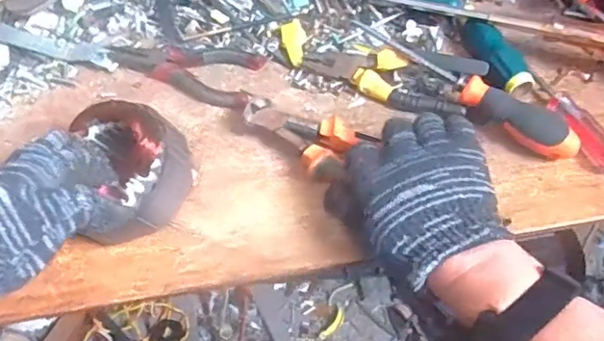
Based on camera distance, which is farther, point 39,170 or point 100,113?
point 100,113

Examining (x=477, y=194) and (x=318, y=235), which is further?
(x=318, y=235)

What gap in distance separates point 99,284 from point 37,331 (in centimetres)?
83.1

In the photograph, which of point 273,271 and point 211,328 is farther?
point 211,328

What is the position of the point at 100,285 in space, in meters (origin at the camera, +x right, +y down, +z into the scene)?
(-0.156, 0.089, 0.433)

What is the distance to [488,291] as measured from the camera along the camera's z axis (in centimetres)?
34.0

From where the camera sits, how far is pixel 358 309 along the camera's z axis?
1167mm

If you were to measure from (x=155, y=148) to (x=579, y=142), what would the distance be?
331 mm

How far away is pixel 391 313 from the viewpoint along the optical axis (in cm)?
115.9

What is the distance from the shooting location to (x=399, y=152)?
15.71 inches

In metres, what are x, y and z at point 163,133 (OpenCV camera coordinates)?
(-0.103, -0.028, 0.418)

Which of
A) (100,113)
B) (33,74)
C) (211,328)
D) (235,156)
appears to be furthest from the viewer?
(211,328)

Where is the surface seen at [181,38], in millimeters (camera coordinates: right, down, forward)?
(-119, -131, 552)

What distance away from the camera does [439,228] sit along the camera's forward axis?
0.369 m

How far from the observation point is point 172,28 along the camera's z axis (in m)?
0.564

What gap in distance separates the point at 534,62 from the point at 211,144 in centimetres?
31.4

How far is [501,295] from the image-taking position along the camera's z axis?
33.6 centimetres

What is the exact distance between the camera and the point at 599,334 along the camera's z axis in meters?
0.318

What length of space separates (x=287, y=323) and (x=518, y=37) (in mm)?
813

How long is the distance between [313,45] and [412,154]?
20.1 cm

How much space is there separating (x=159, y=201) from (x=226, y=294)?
0.839 meters

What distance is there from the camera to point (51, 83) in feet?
1.785

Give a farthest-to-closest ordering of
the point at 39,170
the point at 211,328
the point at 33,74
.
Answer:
the point at 211,328
the point at 33,74
the point at 39,170
